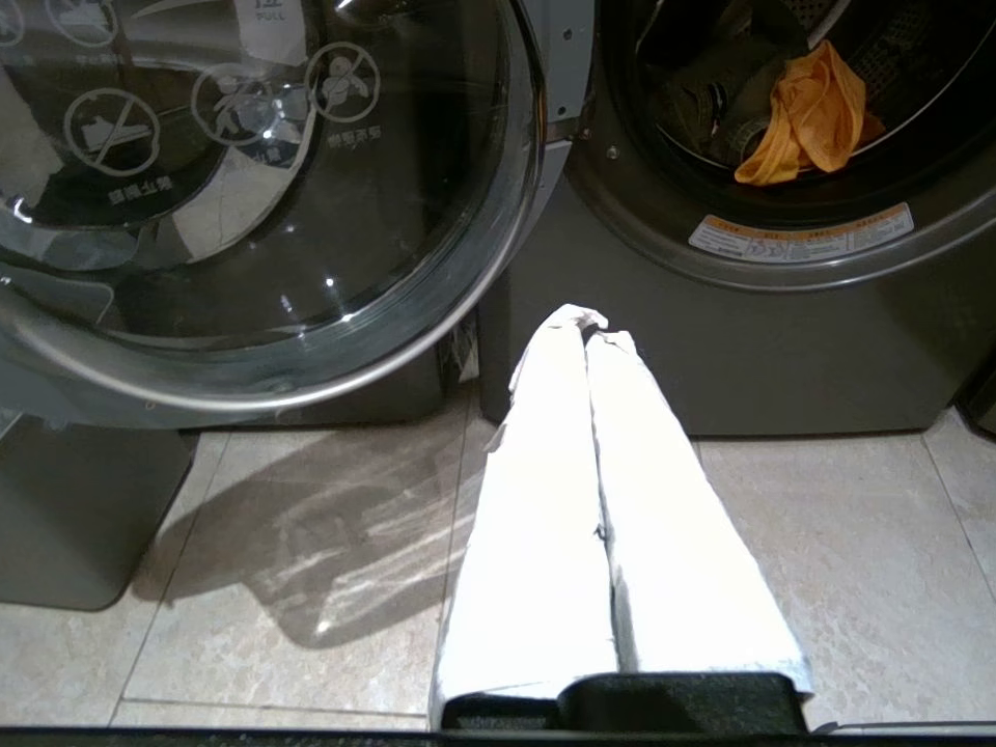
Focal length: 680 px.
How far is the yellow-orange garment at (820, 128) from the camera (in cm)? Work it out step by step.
True span ~ 10.4 cm
Edge pixels: (772, 106), (857, 145)
Span in the image = sqrt((857 - 772)**2 + (145 - 106)**2) = 94 px
Distance = focal length * true span / span in the image = 680 * 10.4 / 94 = 75.2 cm
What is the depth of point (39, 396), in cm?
46.2
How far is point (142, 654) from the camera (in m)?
0.780
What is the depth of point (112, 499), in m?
0.775
